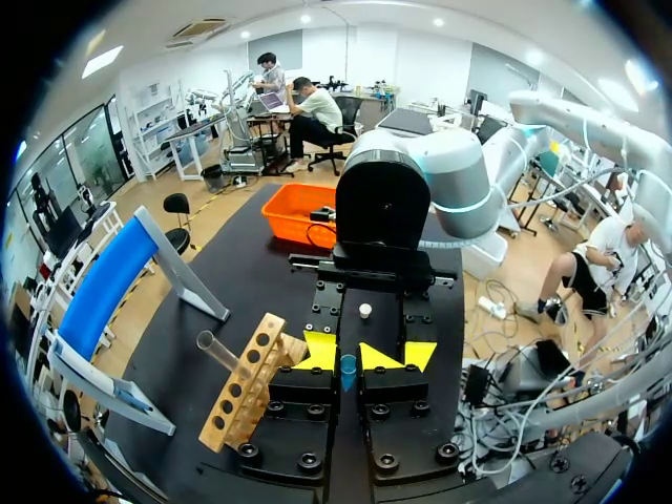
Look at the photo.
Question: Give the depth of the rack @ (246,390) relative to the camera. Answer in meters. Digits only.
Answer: 0.251

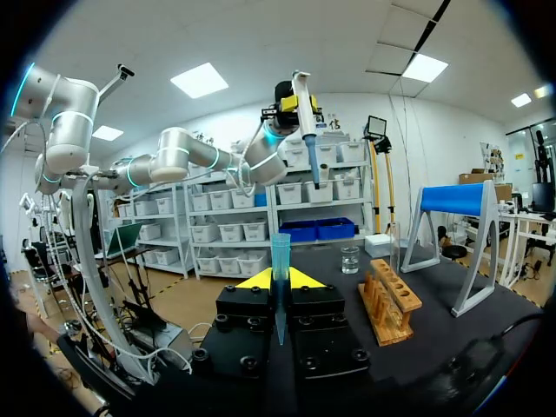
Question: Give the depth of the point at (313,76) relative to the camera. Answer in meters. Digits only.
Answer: 2.026

